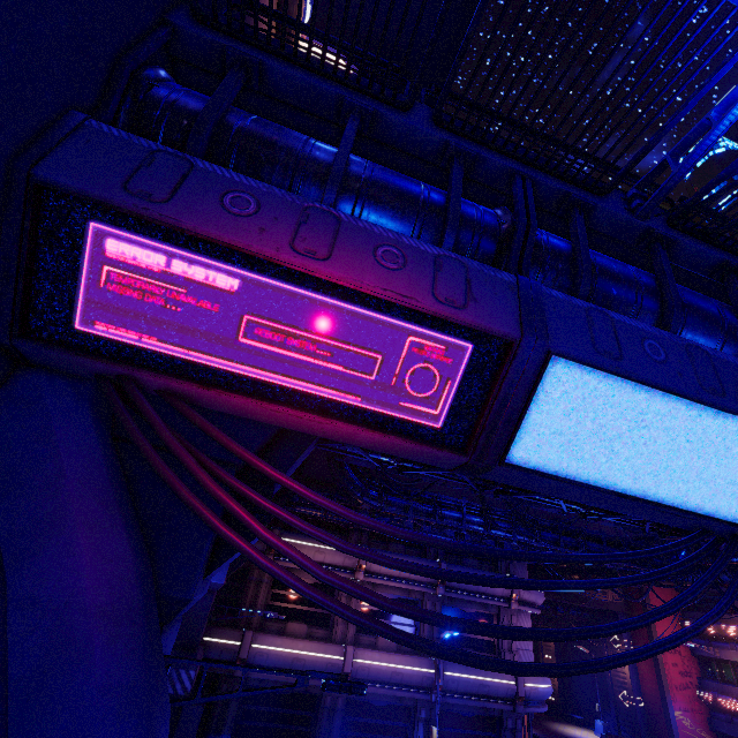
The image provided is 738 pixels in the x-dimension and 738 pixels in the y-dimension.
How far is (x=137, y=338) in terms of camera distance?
3549 millimetres

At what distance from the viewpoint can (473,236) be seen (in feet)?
15.9

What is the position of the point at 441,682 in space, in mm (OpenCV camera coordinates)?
(3696, 16054, 18922)

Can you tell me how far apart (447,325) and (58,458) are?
3984 millimetres

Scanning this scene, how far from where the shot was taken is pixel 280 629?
18922 millimetres

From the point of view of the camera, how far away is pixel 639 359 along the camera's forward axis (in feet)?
14.1

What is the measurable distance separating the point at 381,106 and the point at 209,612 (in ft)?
62.2

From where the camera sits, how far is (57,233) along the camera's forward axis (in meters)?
3.25

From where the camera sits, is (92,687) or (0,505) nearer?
(92,687)

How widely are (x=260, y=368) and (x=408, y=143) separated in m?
3.85

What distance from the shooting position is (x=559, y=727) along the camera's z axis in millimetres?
32125

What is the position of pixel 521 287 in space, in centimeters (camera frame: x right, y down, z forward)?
(175, -93, 424)

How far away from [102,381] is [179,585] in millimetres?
2949

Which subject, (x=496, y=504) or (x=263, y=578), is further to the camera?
(x=496, y=504)

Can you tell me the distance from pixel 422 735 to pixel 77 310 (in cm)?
2468

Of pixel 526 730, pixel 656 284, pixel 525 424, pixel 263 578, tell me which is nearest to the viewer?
pixel 525 424

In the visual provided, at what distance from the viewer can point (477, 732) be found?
63.9ft

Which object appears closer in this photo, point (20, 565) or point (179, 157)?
point (20, 565)

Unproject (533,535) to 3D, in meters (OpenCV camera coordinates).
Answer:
(7.12, 7.22, 16.00)

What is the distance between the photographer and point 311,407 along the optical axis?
12.8 feet

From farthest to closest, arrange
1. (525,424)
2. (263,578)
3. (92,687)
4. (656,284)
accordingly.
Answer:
(263,578), (656,284), (525,424), (92,687)

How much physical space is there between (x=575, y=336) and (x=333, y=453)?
12.5 meters

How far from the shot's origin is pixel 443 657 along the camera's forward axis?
11.3 feet
